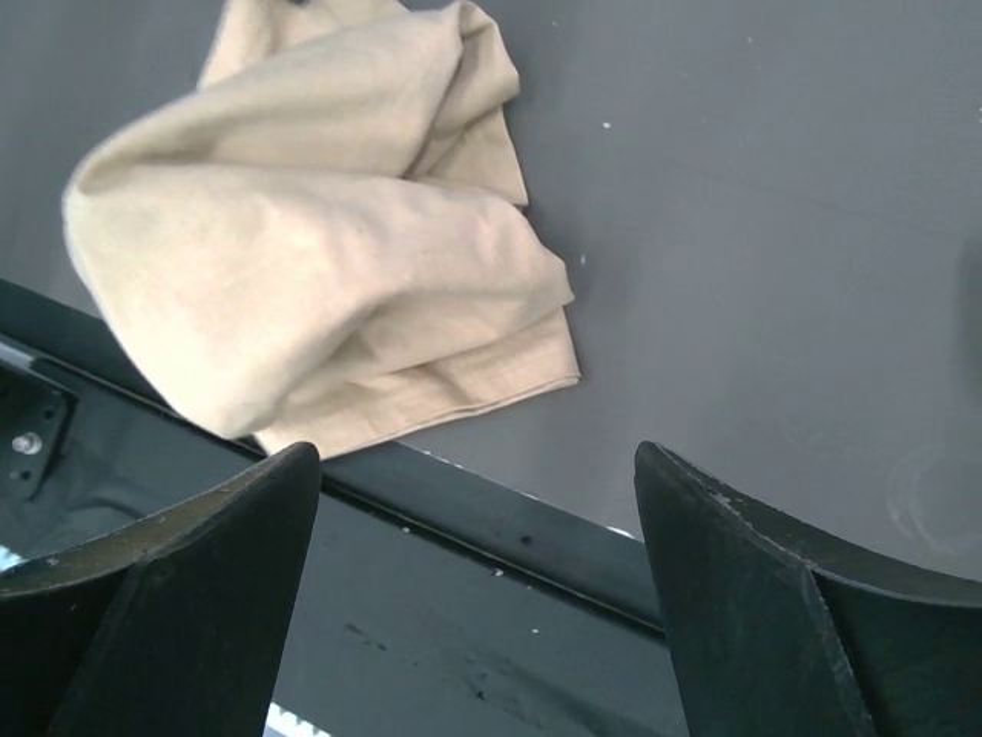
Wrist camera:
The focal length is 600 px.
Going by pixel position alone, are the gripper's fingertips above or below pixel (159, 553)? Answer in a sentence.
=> The gripper's fingertips appear above pixel (159, 553) in the picture.
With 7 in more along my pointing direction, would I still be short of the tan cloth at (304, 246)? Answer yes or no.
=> No
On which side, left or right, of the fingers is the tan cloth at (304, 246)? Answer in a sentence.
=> To line up with the tan cloth at (304, 246), the gripper must shift left.
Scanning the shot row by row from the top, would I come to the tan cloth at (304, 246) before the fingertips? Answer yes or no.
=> Yes.
